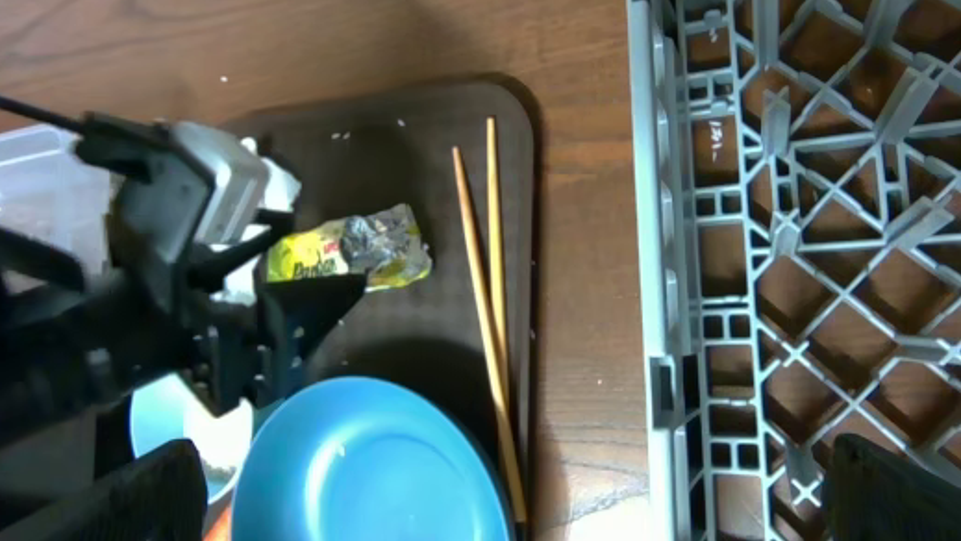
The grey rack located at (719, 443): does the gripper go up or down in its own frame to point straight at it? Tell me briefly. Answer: Go down.
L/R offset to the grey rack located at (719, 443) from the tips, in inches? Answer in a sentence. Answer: The TCP must translate sideways to align with the grey rack located at (719, 443), by 4.2 inches right.
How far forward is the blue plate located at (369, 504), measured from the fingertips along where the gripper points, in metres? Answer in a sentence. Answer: In the gripper's forward direction, the gap from the tips to the blue plate located at (369, 504) measures 0.230 metres.
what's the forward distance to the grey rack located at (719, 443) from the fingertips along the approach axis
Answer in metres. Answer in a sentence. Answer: The approach-axis offset between the TCP and the grey rack located at (719, 443) is 0.180 metres.
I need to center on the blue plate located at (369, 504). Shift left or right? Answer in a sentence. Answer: Aligning the TCP with the blue plate located at (369, 504) requires a shift to the left.
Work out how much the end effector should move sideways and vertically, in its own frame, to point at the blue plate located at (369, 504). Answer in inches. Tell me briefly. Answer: The gripper should go 4.0 inches left and 9.6 inches down.
